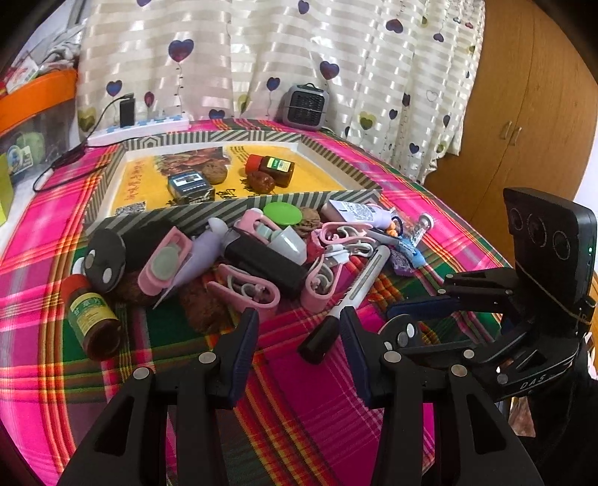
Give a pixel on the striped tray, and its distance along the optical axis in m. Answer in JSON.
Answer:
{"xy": [239, 204], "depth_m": 0.184}

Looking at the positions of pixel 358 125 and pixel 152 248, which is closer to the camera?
pixel 152 248

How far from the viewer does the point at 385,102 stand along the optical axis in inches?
26.90

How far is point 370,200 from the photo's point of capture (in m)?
0.27

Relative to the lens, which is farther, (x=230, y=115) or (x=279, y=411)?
(x=230, y=115)

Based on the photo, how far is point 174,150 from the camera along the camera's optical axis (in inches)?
12.02

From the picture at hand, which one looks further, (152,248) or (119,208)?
(119,208)

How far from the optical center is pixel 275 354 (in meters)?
0.13

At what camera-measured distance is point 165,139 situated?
0.29m

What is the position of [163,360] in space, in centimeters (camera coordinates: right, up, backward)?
(-7.9, -6.2, -10.8)

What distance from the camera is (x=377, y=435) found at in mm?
99

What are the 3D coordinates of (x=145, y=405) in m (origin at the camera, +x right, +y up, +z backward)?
(-0.047, -0.047, -0.048)

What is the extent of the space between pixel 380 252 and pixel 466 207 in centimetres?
103.2

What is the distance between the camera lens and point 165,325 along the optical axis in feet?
0.41

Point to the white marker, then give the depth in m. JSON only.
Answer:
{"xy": [348, 299], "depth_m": 0.156}

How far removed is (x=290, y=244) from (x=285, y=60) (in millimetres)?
608

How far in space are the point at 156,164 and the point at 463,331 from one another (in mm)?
426

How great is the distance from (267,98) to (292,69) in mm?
118

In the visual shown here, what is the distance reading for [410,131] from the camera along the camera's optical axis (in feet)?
2.68
